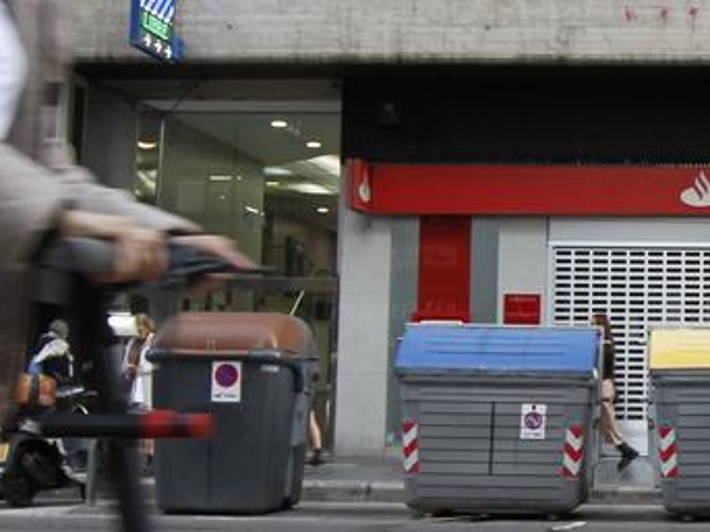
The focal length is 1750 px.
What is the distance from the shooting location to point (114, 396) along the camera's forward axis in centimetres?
229

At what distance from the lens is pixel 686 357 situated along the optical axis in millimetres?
13708

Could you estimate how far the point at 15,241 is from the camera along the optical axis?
219 cm

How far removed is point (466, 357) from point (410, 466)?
0.96 metres

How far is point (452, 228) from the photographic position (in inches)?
889

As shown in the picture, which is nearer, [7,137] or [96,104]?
[7,137]

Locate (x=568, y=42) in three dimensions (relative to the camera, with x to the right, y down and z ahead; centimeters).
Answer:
(260, -274, 2138)

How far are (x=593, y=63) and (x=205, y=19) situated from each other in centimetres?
484

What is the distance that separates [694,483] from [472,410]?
1.82 m

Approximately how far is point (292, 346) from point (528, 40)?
7.79 m

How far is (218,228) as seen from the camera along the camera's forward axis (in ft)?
78.3

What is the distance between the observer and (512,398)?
13.8 meters

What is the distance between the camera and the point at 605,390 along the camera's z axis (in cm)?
1712

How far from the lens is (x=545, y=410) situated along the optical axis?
13.7 metres

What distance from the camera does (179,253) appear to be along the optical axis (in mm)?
2270

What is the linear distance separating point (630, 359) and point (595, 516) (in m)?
8.13

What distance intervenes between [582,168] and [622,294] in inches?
66.1

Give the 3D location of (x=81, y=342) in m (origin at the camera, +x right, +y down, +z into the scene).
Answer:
(-0.33, 0.09, 2.29)

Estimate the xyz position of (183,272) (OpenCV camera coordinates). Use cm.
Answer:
(-21, 1, 229)
